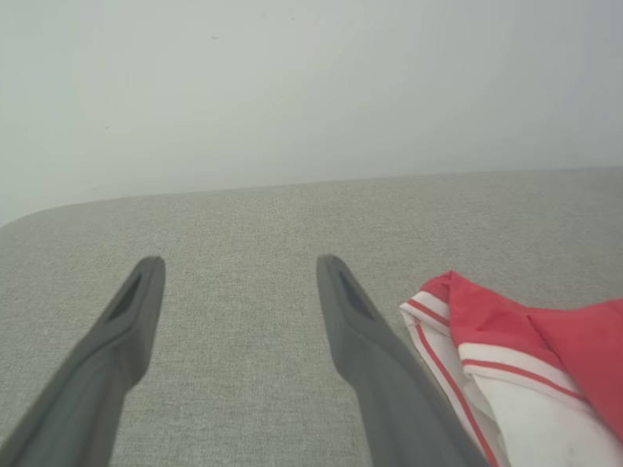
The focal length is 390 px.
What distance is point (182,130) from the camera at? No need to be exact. 64 cm
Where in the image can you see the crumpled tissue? no crumpled tissue visible
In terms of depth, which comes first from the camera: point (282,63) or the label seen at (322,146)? label not found
